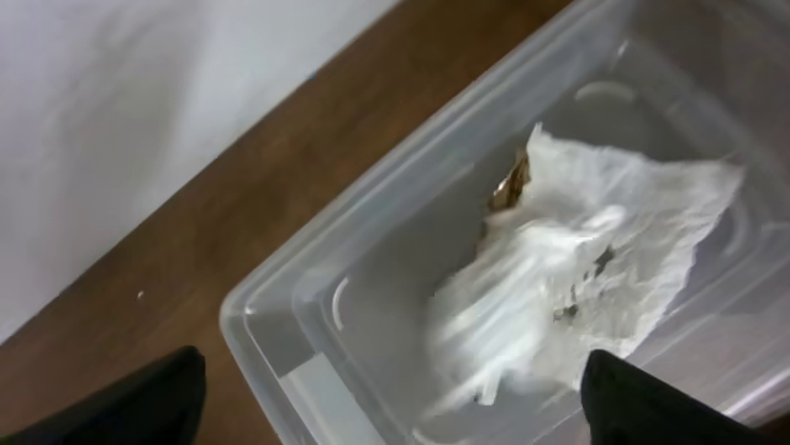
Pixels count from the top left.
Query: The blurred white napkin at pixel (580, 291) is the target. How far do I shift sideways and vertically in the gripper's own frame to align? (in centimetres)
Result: Right 11.5cm, then down 6.9cm.
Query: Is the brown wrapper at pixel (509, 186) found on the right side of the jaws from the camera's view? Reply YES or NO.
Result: YES.
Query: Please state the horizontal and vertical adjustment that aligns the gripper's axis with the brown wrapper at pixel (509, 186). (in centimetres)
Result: Right 8.3cm, then down 2.5cm.
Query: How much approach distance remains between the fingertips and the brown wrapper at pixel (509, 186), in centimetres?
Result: 19.9cm.
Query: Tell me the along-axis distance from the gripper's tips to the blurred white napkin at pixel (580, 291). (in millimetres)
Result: 134mm.
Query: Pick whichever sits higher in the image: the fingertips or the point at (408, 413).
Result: The fingertips.
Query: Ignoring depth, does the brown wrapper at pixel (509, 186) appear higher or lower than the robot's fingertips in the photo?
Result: Higher.
